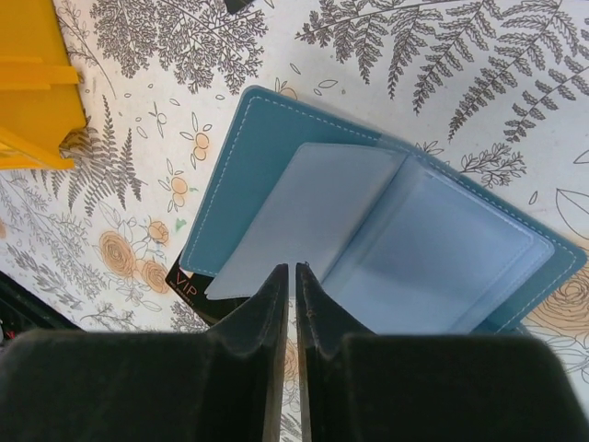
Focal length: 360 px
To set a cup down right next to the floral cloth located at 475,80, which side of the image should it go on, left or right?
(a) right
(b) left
a
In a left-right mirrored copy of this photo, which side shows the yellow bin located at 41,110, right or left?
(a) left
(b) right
b
